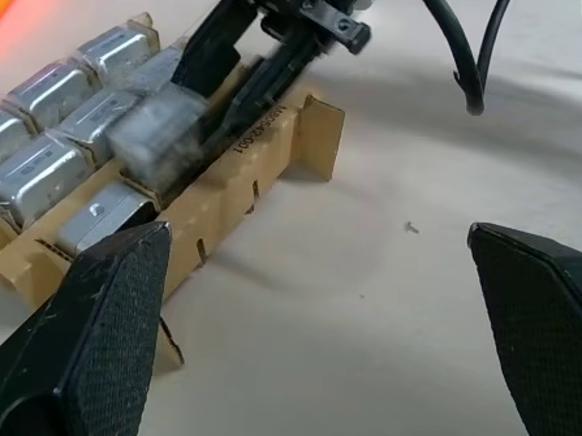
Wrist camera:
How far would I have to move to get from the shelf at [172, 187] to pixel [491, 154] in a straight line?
no shelf in view
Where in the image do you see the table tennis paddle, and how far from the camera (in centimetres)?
no table tennis paddle in view
Check if pixel [380, 306] is closer to camera than pixel [322, 165].
yep
